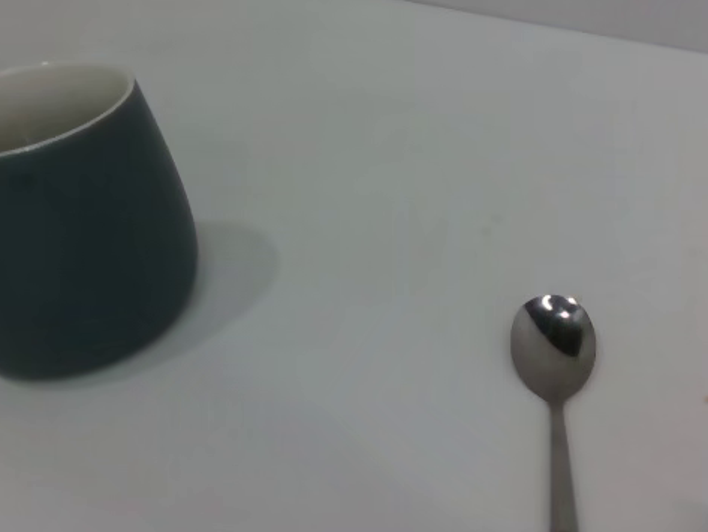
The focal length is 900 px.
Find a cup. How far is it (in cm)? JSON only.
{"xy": [41, 186], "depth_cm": 27.8}
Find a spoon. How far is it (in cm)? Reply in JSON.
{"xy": [553, 331], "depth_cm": 27.4}
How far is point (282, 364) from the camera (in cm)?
30.4
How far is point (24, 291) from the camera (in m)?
0.293
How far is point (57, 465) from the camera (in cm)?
28.0
